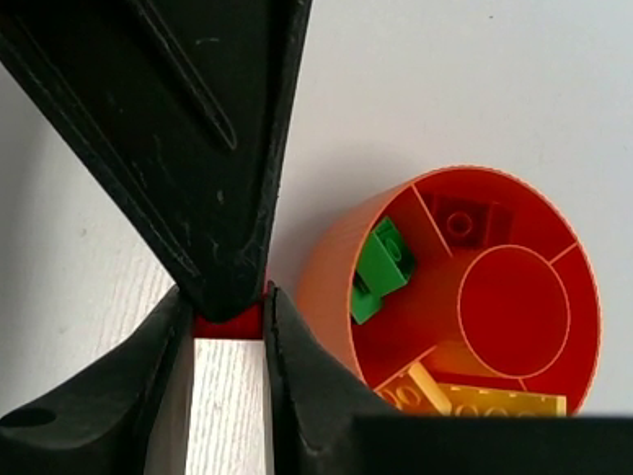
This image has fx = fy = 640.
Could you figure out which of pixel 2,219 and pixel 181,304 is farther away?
Pixel 2,219
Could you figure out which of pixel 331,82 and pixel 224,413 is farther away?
Pixel 331,82
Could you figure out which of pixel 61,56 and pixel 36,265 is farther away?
Pixel 36,265
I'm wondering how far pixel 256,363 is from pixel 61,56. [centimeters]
28.8 cm
